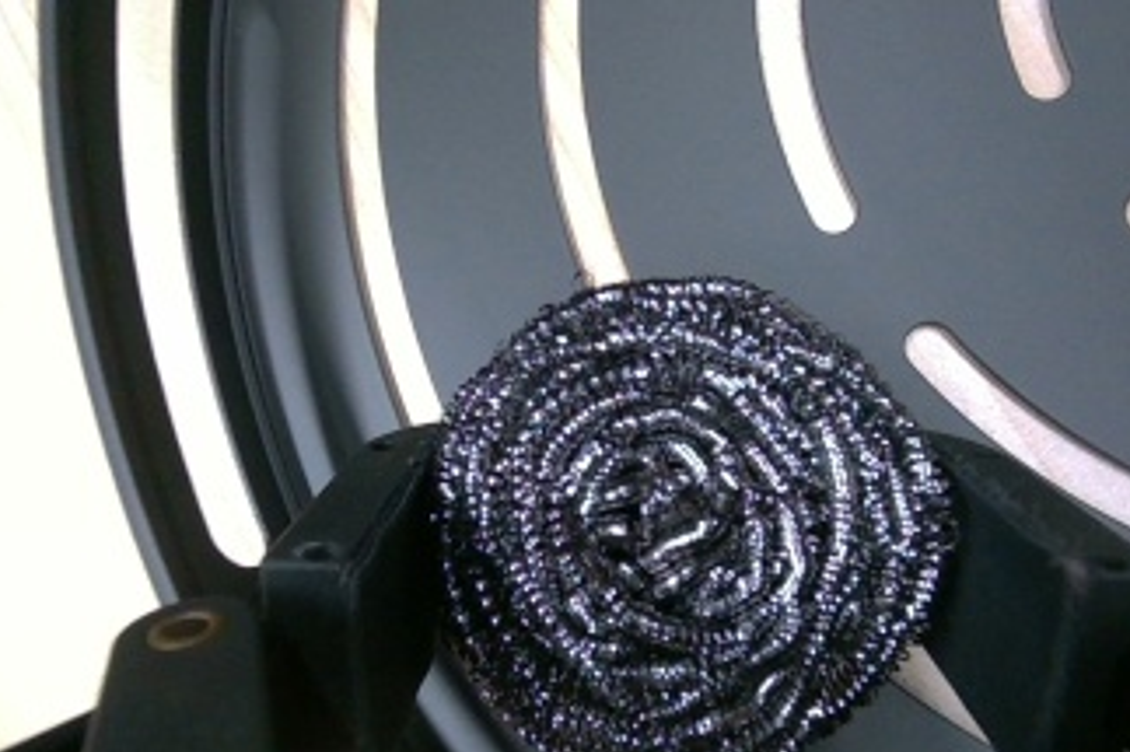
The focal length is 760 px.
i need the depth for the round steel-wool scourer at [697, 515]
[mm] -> 76
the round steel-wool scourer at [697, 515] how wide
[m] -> 0.053
